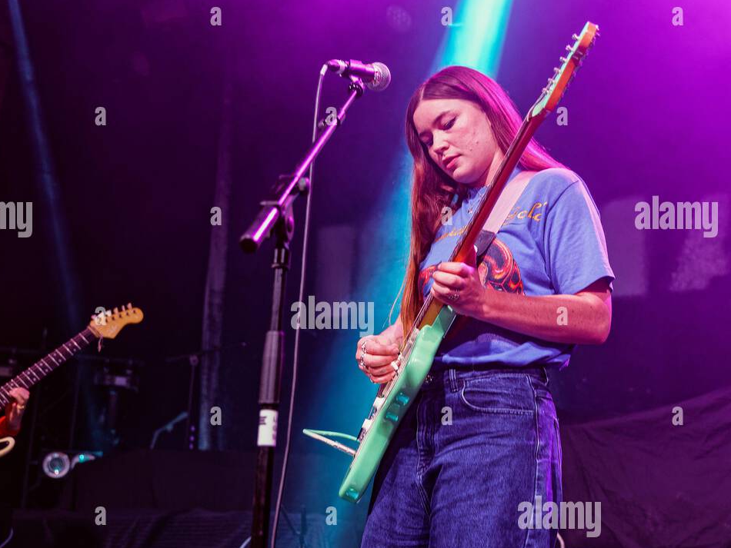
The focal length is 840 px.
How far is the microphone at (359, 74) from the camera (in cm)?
267.4
